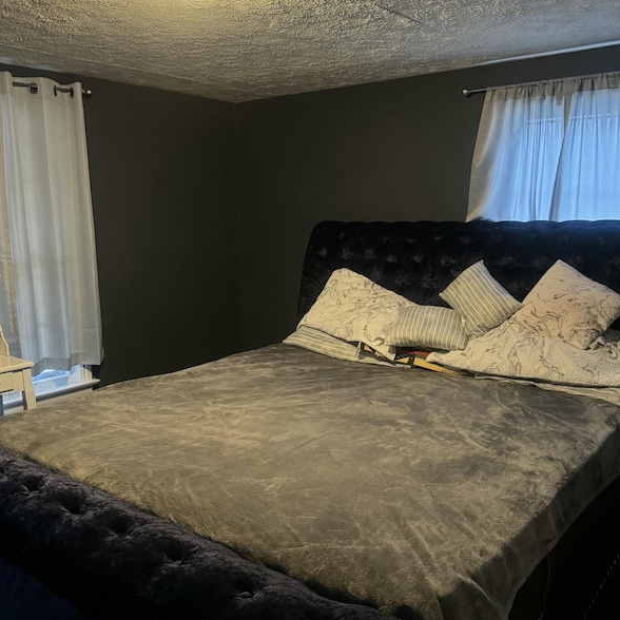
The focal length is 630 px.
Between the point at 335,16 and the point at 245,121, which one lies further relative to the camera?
the point at 245,121

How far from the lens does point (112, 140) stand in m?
3.97

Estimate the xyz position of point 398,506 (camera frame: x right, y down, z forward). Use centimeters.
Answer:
(24, 53, 168)

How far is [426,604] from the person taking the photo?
4.34 feet

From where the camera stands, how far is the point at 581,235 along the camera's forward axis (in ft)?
10.2

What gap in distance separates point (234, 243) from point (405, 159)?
1.56m

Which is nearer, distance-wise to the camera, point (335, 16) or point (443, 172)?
point (335, 16)

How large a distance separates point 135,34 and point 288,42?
0.69m

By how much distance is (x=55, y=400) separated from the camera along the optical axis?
12.5 ft

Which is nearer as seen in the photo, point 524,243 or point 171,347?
point 524,243

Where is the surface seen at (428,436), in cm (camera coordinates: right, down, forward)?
(42, 44, 219)

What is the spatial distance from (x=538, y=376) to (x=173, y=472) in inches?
64.6

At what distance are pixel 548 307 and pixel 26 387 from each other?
262cm

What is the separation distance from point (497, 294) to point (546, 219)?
2.00ft

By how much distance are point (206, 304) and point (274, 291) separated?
52 centimetres

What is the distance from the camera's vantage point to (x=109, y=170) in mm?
3981

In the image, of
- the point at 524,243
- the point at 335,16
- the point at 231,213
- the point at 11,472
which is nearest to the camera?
the point at 11,472

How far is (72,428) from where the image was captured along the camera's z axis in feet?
7.53

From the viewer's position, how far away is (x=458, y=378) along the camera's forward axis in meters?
2.95

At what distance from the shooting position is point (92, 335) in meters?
3.88

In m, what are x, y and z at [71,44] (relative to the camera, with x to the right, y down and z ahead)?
(-1.13, -1.26, 2.98)

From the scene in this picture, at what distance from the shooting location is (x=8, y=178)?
346 centimetres

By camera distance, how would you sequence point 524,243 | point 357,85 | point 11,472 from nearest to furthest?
point 11,472 → point 524,243 → point 357,85
